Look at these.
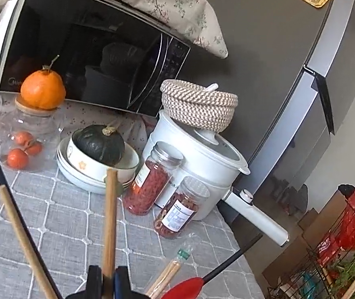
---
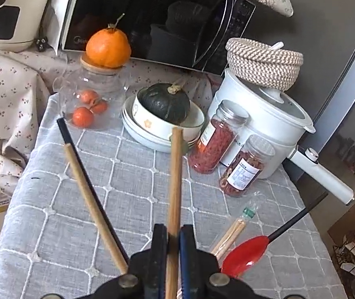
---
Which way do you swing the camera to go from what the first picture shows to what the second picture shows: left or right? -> Left.
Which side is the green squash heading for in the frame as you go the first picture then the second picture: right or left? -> Right.
